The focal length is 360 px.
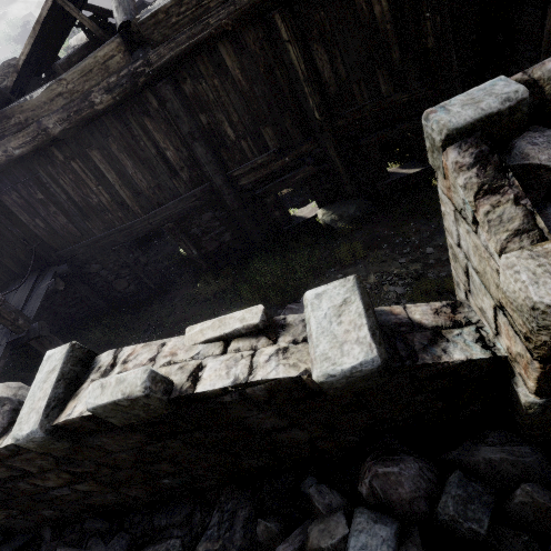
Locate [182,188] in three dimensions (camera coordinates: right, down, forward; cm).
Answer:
(-207, -192, 815)

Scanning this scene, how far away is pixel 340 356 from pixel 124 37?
7.09 m

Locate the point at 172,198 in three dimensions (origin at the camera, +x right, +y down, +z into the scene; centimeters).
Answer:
(-233, -173, 830)

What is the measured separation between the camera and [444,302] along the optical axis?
3023 mm

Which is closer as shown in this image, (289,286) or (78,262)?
(289,286)

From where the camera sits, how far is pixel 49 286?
8632 millimetres

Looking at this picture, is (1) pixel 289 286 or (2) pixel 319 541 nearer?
(2) pixel 319 541

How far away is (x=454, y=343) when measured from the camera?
2507 millimetres

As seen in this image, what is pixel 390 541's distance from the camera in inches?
103

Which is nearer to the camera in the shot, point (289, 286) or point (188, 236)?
point (289, 286)

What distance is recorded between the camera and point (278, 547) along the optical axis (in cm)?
309

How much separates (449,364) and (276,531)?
2.45 metres

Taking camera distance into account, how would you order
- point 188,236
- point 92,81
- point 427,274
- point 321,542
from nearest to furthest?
point 321,542 → point 427,274 → point 92,81 → point 188,236

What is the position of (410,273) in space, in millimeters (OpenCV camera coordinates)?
(2481, -11, 6488)

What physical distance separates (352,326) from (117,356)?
2070 millimetres

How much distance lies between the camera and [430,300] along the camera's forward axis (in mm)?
5791

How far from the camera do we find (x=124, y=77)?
6736 millimetres

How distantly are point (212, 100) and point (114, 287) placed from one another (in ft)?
18.1

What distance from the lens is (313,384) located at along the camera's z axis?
8.04 feet

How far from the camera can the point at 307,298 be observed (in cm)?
282

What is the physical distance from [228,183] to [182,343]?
18.5 ft

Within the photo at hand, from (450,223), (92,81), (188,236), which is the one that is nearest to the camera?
(450,223)

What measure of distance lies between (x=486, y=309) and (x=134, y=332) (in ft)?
26.9
